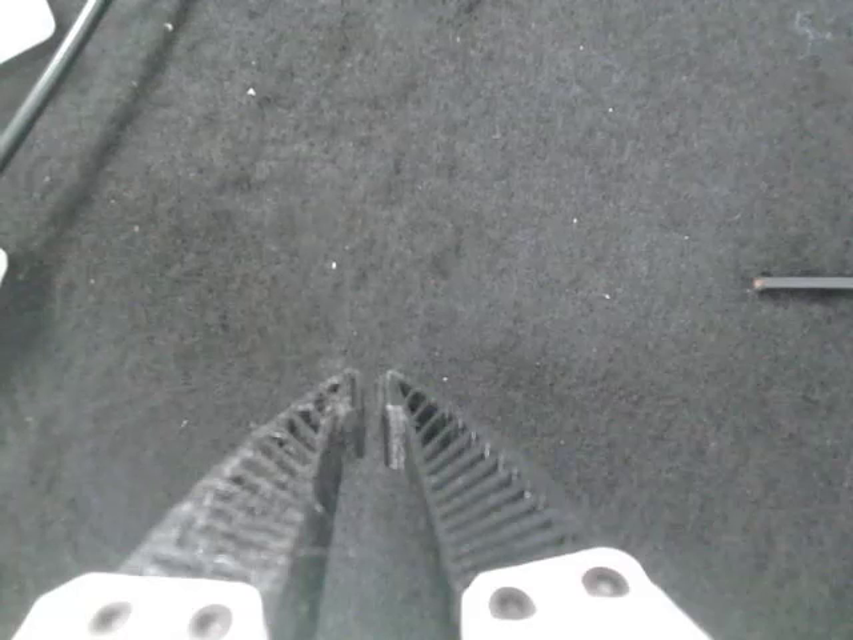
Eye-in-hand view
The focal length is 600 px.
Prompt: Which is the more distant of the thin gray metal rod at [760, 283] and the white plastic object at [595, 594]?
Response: the thin gray metal rod

